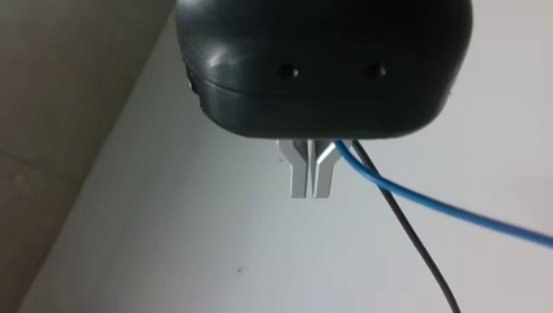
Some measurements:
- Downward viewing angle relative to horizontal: 42 degrees
